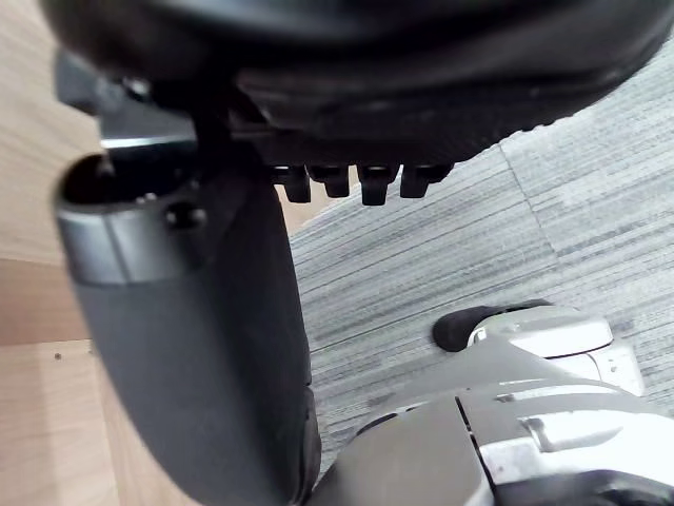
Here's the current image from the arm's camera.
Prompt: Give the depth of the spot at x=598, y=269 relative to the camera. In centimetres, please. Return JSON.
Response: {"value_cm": 50.5}

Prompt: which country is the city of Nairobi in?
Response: Nairobi is in Kenya.

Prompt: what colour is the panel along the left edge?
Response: It's a light tan wood colour.

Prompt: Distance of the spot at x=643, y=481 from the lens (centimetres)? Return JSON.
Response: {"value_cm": 8.1}

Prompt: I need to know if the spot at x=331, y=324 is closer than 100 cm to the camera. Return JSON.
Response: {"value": true}

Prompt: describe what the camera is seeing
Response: Black and dark grey robot parts fill the top and left, with pale robot parts at the lower right, above a streaky floor and next to light wood panels.

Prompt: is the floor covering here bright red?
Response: No, the floor covering is grey with a streaky pattern.

